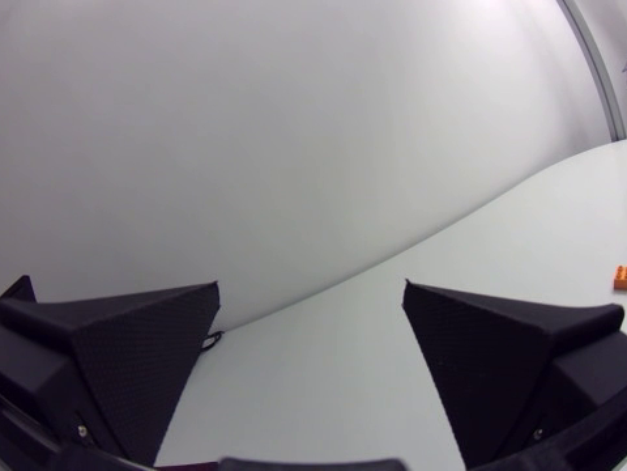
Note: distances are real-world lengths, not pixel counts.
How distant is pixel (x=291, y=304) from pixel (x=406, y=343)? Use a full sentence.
Measured in 3D, the distance from pixel (x=406, y=343) to pixel (x=291, y=304) is 0.463m.
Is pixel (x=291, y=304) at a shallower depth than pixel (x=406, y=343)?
Nope
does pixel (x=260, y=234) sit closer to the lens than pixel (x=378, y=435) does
Nope
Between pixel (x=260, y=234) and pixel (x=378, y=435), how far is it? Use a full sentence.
The direct distance between pixel (x=378, y=435) and pixel (x=260, y=234) works out to 0.612m.
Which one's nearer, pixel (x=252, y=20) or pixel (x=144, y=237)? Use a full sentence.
Comparing pixel (x=252, y=20) and pixel (x=144, y=237), the smaller distance from the camera belongs to pixel (x=252, y=20).
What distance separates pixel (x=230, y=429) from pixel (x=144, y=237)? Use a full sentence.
Pixel (x=230, y=429) and pixel (x=144, y=237) are 0.620m apart.
